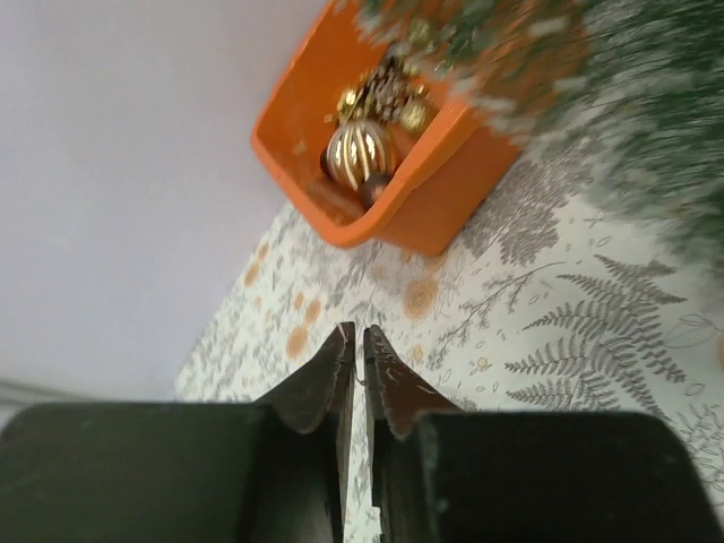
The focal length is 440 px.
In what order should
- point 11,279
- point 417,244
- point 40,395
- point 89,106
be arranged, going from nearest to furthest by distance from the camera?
1. point 417,244
2. point 89,106
3. point 11,279
4. point 40,395

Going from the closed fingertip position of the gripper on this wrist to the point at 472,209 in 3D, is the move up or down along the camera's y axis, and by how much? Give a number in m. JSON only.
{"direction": "up", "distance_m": 0.075}

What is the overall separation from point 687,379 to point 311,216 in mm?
278

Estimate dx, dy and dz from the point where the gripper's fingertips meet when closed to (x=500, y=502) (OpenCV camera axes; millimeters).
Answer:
(13, -1, -114)

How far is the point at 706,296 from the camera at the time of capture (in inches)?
9.37

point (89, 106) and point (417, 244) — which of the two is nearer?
point (417, 244)

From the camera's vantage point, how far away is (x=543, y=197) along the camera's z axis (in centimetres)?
34.0

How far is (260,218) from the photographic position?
2.258 ft

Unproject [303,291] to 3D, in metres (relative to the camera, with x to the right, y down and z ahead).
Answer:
(-0.074, 0.019, 0.546)

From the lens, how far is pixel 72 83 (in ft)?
1.67

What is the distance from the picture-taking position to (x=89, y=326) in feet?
2.09

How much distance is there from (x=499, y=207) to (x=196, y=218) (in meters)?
0.45

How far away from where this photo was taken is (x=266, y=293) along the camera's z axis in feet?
2.03

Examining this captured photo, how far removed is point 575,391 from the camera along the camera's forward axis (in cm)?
26.9

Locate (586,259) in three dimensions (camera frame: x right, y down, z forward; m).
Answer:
(0.151, -0.011, 0.296)

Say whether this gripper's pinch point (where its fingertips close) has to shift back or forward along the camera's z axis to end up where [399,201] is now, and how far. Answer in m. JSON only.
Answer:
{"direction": "forward", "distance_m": 0.153}

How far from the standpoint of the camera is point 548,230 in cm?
32.6

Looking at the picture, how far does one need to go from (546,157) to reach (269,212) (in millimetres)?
448

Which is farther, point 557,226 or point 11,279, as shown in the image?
point 11,279

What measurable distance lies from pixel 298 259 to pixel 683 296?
0.43 m

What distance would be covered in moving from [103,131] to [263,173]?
21.0cm

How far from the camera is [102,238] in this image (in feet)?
1.95

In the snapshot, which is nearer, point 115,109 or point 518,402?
point 518,402

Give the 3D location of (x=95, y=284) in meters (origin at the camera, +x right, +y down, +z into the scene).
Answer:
(-0.377, 0.012, 0.616)

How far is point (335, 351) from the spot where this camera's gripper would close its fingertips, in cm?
3.4

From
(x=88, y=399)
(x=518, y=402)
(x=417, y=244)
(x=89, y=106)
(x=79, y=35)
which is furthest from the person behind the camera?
(x=88, y=399)

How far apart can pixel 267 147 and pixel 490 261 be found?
12.88 inches
